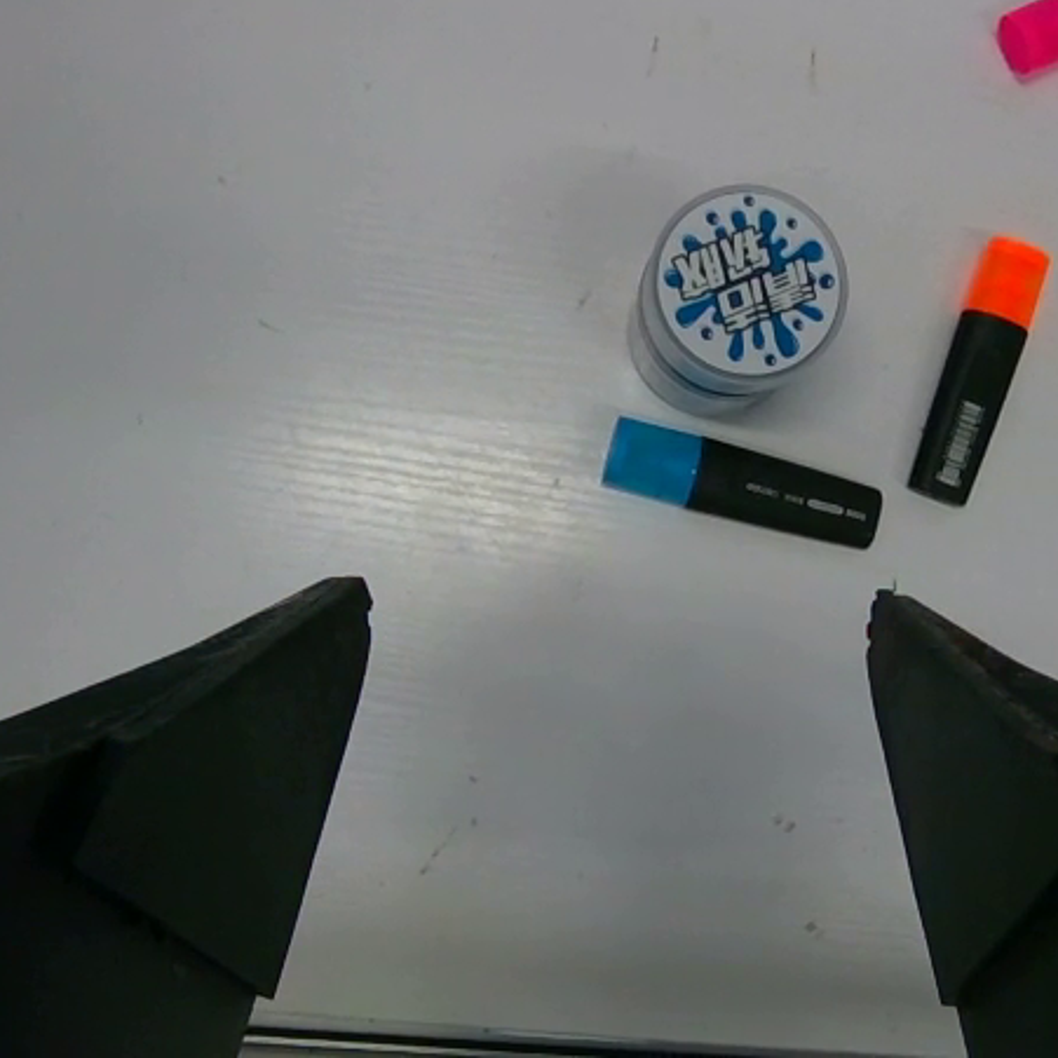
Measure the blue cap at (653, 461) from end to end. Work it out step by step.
True size ~ 3.1 cm
Opposite edges: (611, 450), (695, 473)
Size in pixels = sqrt((695 - 611)**2 + (473 - 450)**2) = 87 px
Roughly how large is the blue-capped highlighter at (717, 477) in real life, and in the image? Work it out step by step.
True size ~ 10.4 cm
Opposite edges: (611, 450), (879, 519)
Size in pixels = sqrt((879 - 611)**2 + (519 - 450)**2) = 277 px
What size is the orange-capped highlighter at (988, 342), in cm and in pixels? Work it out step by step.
True size ~ 10.5 cm
Opposite edges: (937, 497), (1022, 241)
Size in pixels = sqrt((1022 - 937)**2 + (497 - 241)**2) = 270 px
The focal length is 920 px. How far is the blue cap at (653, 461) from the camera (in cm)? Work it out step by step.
Distance = focal length * true size / size in pixels = 920 * 3.1 / 87 = 32.8 cm
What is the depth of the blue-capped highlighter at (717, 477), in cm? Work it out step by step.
Distance = focal length * true size / size in pixels = 920 * 10.4 / 277 = 34.5 cm
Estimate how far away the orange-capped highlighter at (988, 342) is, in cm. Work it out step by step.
Distance = focal length * true size / size in pixels = 920 * 10.5 / 270 = 35.8 cm
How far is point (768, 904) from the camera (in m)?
0.344
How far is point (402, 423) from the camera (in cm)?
33.9
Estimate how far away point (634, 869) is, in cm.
34.0
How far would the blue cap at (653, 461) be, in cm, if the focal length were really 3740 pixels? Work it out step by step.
Distance = focal length * true size / size in pixels = 3740 * 3.1 / 87 = 133.3 cm
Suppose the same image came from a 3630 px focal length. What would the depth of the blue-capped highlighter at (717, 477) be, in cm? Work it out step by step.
Distance = focal length * true size / size in pixels = 3630 * 10.4 / 277 = 136.3 cm
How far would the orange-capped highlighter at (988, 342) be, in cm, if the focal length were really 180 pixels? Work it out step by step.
Distance = focal length * true size / size in pixels = 180 * 10.5 / 270 = 7.0 cm
